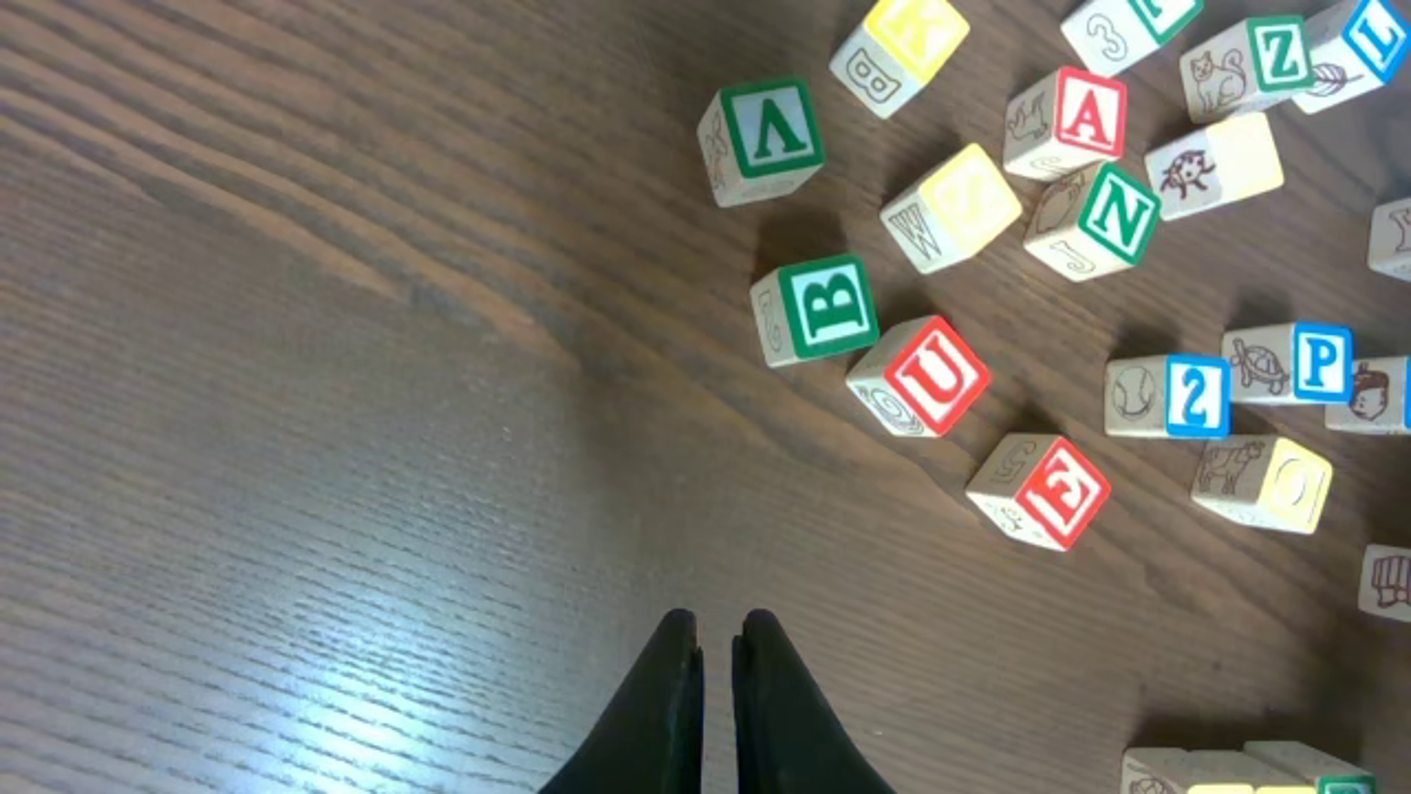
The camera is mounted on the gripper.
Operator: What width must the gripper clear to close on the separate green-bordered cube at column 816, row 316 in cm? Format: JSON
Robot: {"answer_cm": 4}
Operator: how far away is the wooden letter block at column 761, row 142 from the camera in this shot
Report lengths in cm. Format: JSON
Robot: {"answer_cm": 23}
